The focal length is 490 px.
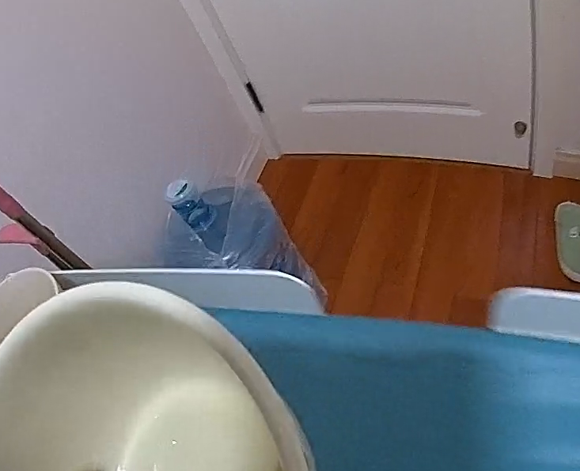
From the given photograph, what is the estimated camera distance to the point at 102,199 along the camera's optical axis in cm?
89.9

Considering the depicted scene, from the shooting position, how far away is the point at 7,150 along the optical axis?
70.4 centimetres

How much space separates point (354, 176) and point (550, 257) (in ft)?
1.89

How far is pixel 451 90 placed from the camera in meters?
1.06

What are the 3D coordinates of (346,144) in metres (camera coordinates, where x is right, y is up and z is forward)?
(0.149, 0.251, 1.298)

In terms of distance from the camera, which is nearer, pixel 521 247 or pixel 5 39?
pixel 5 39

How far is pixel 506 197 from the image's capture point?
1.14 m

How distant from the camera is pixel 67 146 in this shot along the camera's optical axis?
820 mm

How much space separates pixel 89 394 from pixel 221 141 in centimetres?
114.6

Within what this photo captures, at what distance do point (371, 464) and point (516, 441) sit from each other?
0.08 metres

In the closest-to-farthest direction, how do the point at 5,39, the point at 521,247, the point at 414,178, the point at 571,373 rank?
1. the point at 571,373
2. the point at 5,39
3. the point at 521,247
4. the point at 414,178

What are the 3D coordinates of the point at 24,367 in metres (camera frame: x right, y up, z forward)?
(-0.079, -0.035, 0.125)

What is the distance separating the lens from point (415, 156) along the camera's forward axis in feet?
4.10

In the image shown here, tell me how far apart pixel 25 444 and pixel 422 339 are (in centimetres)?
20.3

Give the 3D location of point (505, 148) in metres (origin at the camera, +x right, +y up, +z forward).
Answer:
(0.526, 0.238, 1.119)

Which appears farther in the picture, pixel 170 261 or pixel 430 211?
pixel 430 211

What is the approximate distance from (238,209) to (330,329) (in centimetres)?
61.8

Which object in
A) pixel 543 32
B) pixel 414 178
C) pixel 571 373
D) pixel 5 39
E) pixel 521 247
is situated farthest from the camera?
pixel 414 178

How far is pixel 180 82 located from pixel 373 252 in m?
0.61

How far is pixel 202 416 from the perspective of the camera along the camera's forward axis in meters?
0.14

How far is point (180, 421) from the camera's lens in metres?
0.14

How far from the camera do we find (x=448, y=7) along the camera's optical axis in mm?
901

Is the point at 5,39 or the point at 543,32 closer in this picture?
the point at 5,39
